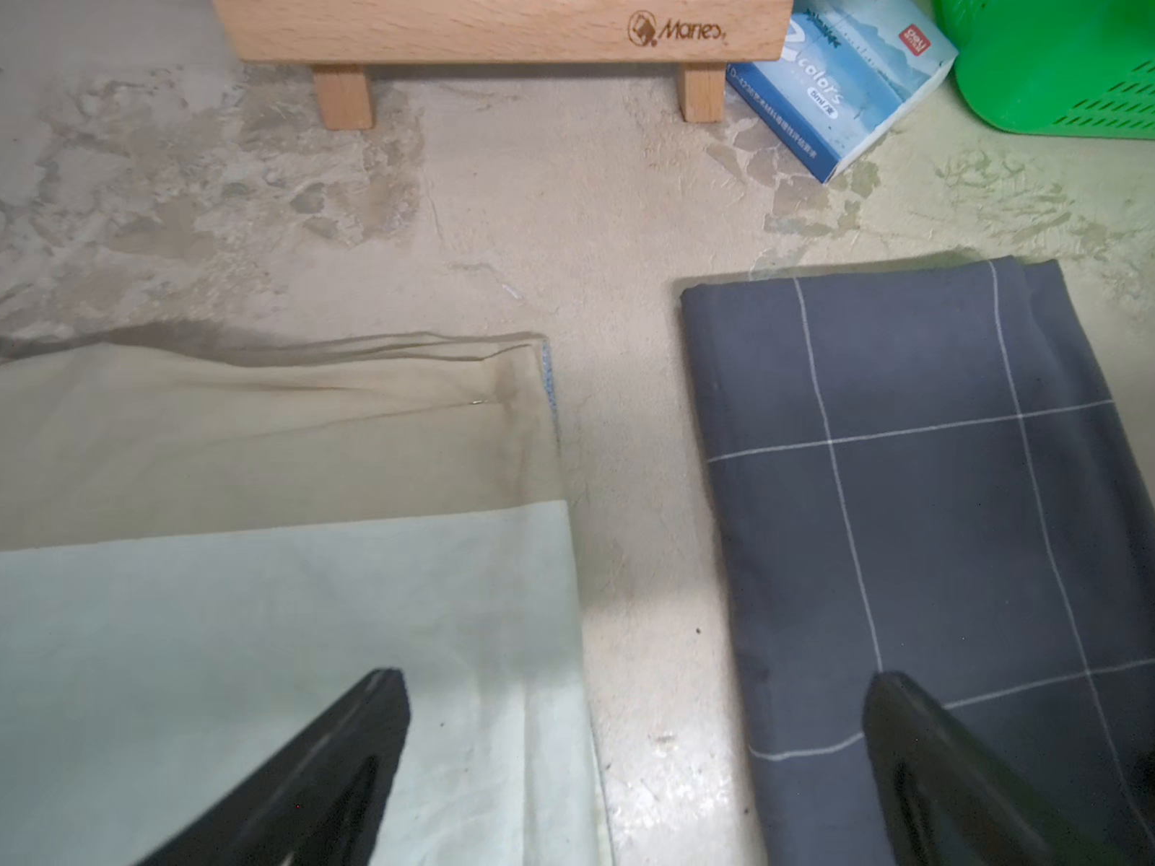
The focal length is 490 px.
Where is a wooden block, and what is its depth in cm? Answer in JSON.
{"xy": [343, 82], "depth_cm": 19.0}
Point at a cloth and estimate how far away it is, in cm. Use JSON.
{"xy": [945, 543], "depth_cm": 20.1}
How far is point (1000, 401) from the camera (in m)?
0.219
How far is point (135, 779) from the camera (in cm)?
15.2
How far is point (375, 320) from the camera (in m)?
0.191
